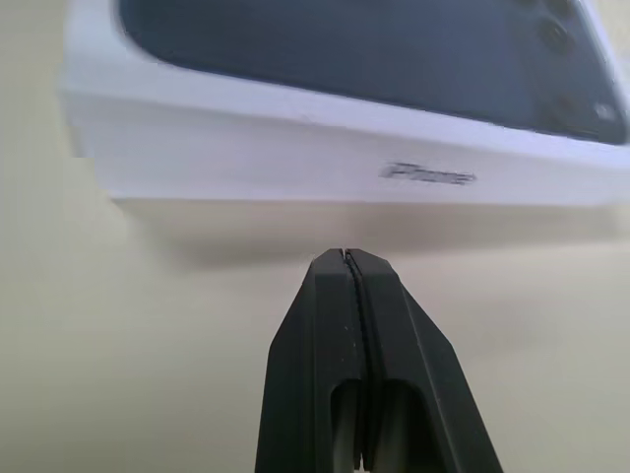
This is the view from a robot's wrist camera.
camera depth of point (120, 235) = 111 millimeters
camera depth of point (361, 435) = 63 millimeters
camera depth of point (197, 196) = 113 millimeters
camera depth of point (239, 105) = 77 millimeters
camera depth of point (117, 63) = 73 millimeters
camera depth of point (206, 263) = 113 millimeters
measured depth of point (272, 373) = 63 millimeters
